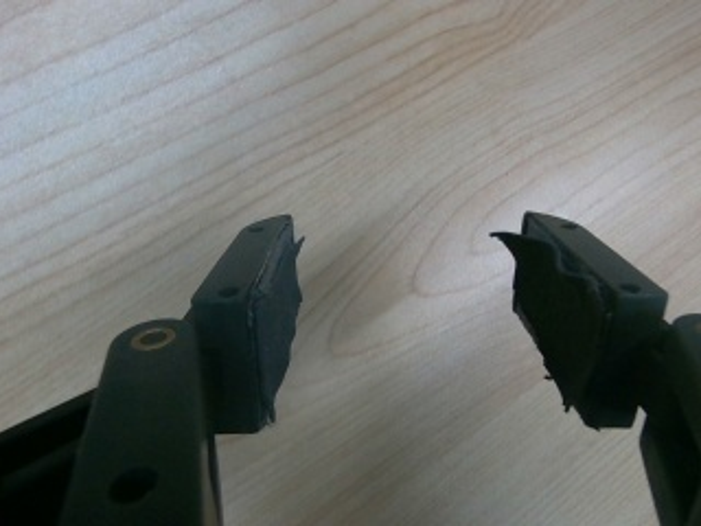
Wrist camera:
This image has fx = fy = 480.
**Question:** What depth does the camera see the spot at (465, 222) at? Answer in a sentence.
**Answer:** It's 14.5 cm away.

**Question:** Of the spot at (220, 336) and the spot at (395, 47), which one is farther from the camera? Answer in a sentence.
**Answer:** I think the spot at (395, 47).

**Question:** Report the point-to-point distance between the spot at (156, 369) and the spot at (9, 75). Answer in a sentence.
**Answer:** It's about 10.2 cm.

**Question:** Can you measure the spot at (491, 439) to the spot at (288, 47)? Tell me briefly.
**Answer:** Estimated: 13.3 cm.

**Question:** Distance of the spot at (395, 47) relative to the spot at (220, 336)? Tell me briefly.
**Answer:** Just about 10.5 cm.

**Question:** Is the spot at (9, 75) or is the spot at (156, 369) the farther one from the camera? Answer in a sentence.
**Answer:** That would be the spot at (9, 75).

